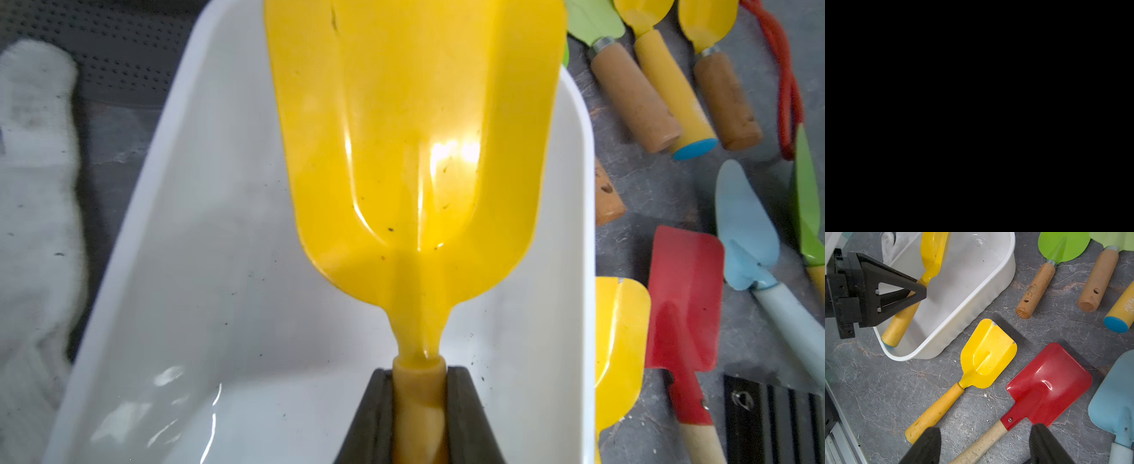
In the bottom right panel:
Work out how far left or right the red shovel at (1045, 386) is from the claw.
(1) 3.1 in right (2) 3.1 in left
(1) 3.1 in right
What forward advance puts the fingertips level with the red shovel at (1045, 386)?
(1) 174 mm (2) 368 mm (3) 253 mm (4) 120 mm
(4) 120 mm
